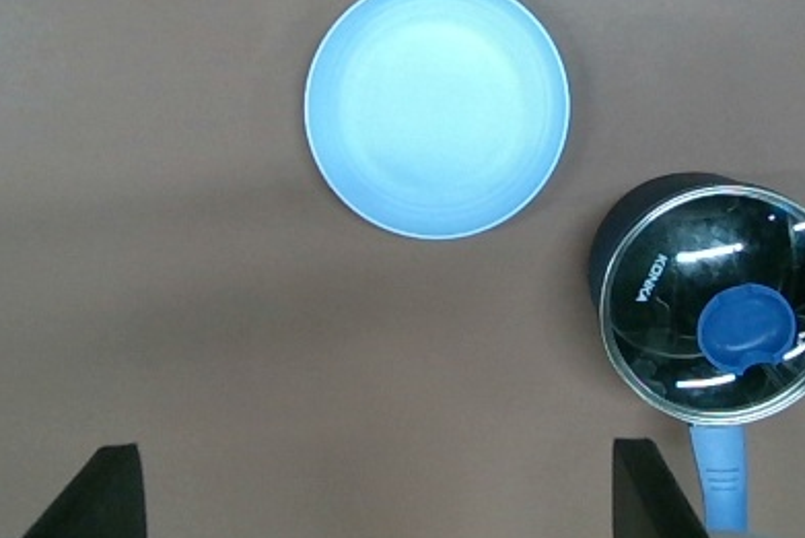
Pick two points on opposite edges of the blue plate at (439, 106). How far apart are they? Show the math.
Actual span ≈ 20.3 cm
Edge pixels: (303, 108), (569, 108)
Span in the image = 569 - 303 = 266 px
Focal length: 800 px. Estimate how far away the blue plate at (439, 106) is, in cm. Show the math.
Depth = focal length · actual span / span in the image = 800 · 20.3 / 266 = 61.1 cm
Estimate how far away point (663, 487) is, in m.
0.126
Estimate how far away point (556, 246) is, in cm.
64.3
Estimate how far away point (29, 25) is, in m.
0.631
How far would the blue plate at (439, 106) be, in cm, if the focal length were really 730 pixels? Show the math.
Depth = focal length · actual span / span in the image = 730 · 20.3 / 266 = 55.7 cm
